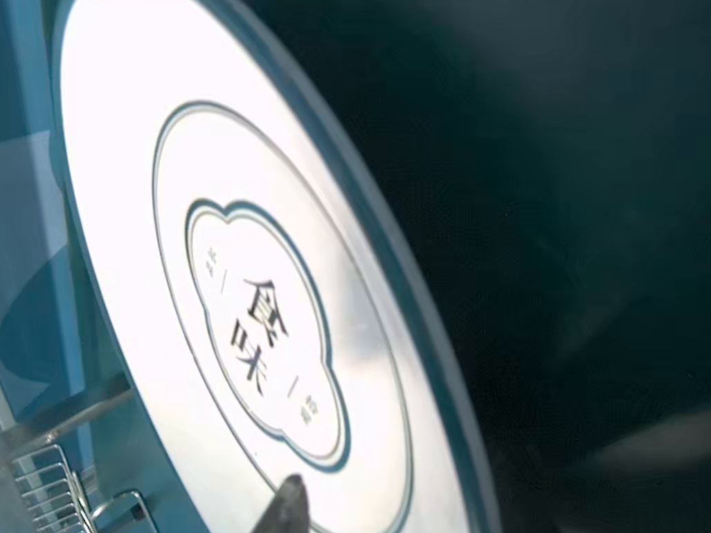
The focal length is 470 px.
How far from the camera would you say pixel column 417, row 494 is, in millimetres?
Roughly 106 mm

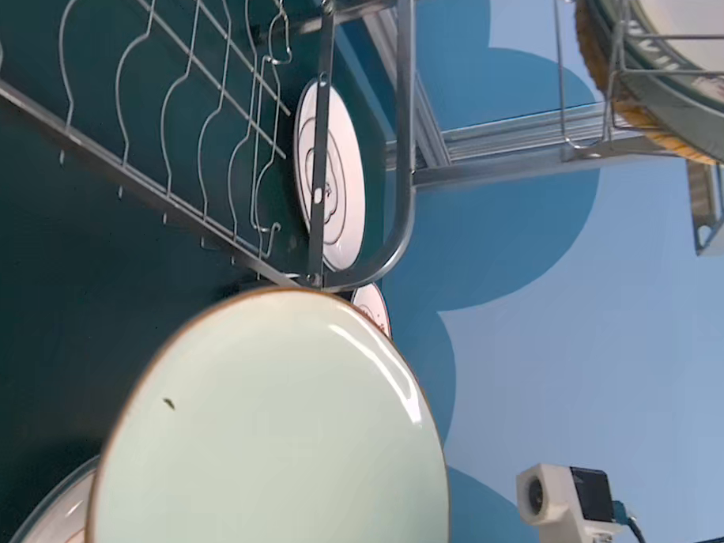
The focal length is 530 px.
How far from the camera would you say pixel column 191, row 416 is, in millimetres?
Roughly 208 mm

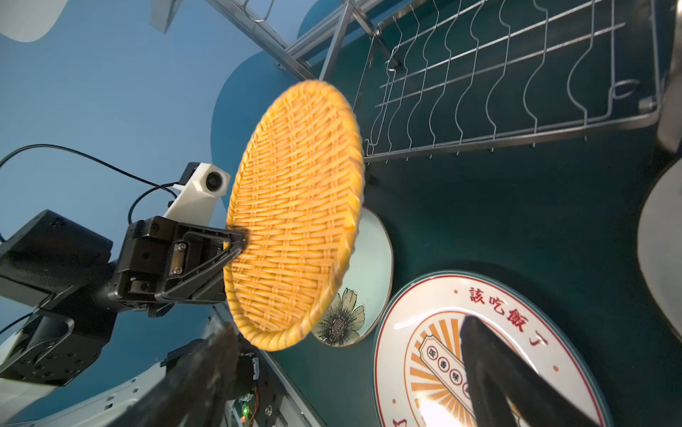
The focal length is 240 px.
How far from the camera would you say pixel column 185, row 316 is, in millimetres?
Roughly 679 mm

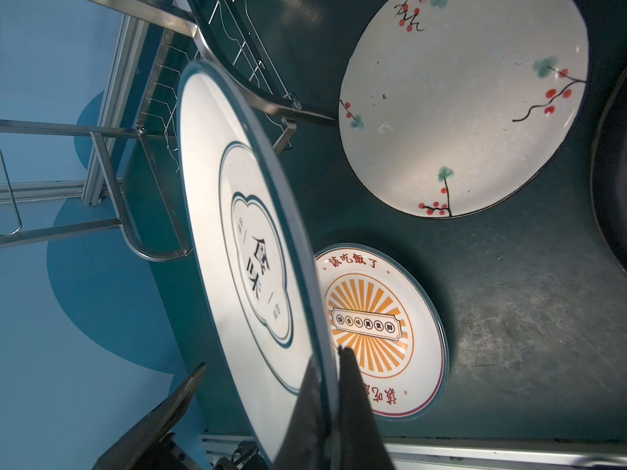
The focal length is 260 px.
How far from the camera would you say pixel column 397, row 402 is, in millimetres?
Roughly 316 mm

